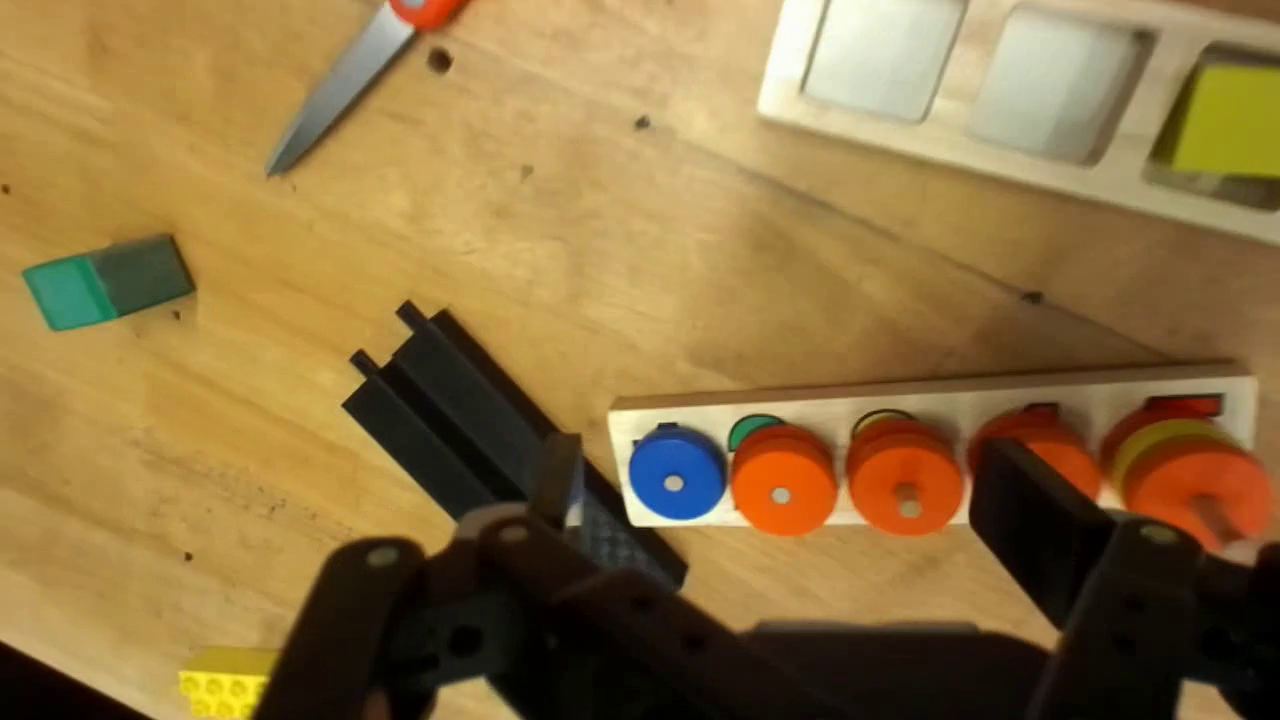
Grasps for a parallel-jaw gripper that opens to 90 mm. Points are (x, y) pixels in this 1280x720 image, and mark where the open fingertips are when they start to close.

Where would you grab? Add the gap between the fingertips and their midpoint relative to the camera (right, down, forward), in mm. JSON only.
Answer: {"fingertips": [[107, 218], [159, 327]], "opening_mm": 49, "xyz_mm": [-220, -39, 317]}

